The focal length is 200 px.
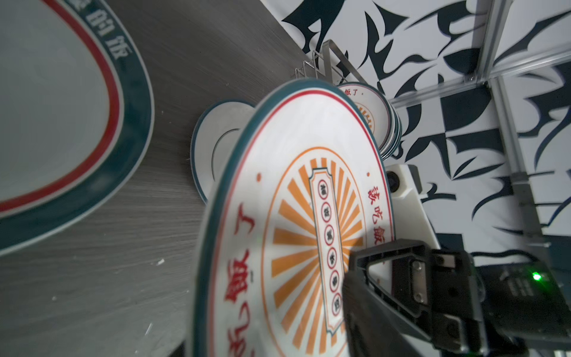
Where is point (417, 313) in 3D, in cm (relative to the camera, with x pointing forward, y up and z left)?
(15.0, -10.1, -9.4)

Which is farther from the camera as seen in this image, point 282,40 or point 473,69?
point 473,69

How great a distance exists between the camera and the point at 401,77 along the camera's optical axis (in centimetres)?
70.1

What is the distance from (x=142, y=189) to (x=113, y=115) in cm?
7.3

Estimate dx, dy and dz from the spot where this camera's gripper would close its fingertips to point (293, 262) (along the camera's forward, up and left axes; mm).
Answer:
(4, 9, -1)

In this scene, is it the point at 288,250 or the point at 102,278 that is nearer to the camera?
the point at 288,250

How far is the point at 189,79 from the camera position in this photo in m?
0.260

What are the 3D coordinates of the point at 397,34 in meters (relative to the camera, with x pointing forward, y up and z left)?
(0.535, 0.342, -0.280)

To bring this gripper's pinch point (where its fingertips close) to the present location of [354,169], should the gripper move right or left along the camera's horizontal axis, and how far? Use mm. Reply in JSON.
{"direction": "right", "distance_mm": 47}

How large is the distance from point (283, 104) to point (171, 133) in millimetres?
202

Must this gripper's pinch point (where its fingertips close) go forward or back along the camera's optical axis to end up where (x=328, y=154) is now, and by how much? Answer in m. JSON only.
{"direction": "forward", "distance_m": 0.035}

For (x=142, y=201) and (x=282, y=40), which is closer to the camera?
(x=142, y=201)

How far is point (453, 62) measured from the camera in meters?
0.628

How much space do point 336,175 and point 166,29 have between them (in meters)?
0.272

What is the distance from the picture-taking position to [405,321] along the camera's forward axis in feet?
0.467

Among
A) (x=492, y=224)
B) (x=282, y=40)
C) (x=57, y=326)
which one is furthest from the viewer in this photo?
(x=492, y=224)

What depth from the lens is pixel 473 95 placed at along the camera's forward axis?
68.1cm

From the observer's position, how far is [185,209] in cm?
23.8

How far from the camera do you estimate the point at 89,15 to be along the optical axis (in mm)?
156

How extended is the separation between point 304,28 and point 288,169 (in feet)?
1.752

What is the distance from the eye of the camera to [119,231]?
18.8 cm

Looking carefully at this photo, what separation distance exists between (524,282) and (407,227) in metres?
0.097

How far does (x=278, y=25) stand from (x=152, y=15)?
0.289 meters

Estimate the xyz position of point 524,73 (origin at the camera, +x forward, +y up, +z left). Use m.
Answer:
(0.610, 0.280, -0.710)

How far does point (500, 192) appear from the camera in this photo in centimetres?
60.2

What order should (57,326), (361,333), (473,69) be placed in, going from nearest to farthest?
(361,333) → (57,326) → (473,69)

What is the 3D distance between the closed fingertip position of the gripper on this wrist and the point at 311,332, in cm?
3.1
